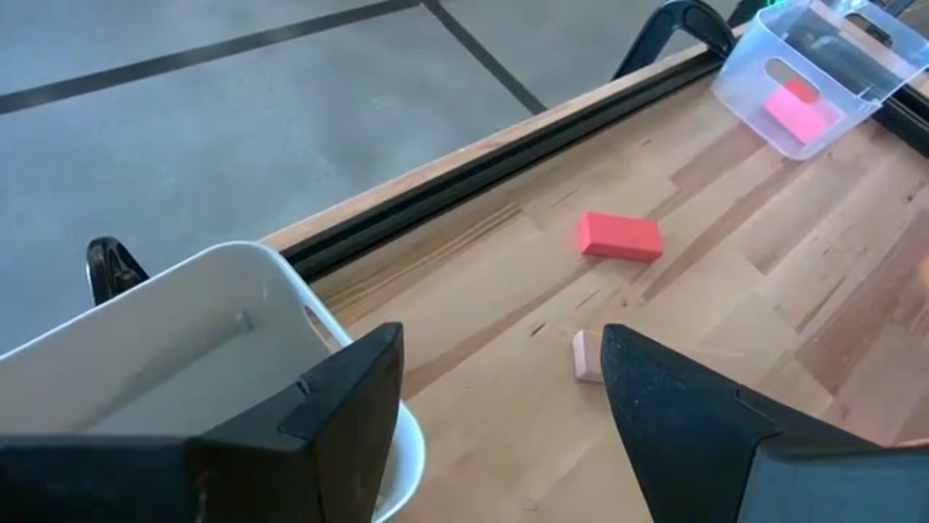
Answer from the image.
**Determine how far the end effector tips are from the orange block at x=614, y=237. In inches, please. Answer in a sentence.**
The gap between the jaw tips and the orange block at x=614, y=237 is about 11 inches.

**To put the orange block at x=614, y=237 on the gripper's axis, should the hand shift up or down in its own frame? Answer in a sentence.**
To aim directly at the orange block at x=614, y=237, the end effector must shift, in its own frame, down.

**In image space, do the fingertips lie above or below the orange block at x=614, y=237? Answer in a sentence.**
In the frame, the fingertips are below the orange block at x=614, y=237.

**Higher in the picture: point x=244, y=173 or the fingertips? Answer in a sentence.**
Point x=244, y=173 is higher in the picture.

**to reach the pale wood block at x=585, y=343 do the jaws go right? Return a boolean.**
True

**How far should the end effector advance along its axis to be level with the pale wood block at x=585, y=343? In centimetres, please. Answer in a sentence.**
Depth-wise, along the approach, the pale wood block at x=585, y=343 lies in front of the fingers by 18 centimetres.

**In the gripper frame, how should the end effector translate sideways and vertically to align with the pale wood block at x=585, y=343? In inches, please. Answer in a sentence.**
To line the gripper up with the pale wood block at x=585, y=343 in its own frame, it should move 3 inches to the right and 4 inches down.

